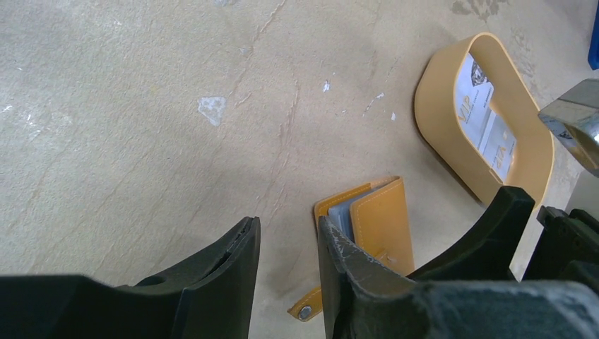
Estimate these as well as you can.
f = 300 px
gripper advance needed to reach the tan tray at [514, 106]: 181 millimeters
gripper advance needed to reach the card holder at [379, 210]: 47 millimeters
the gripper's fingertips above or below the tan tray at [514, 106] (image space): Below
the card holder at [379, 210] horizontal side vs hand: Right
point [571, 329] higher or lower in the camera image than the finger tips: Lower
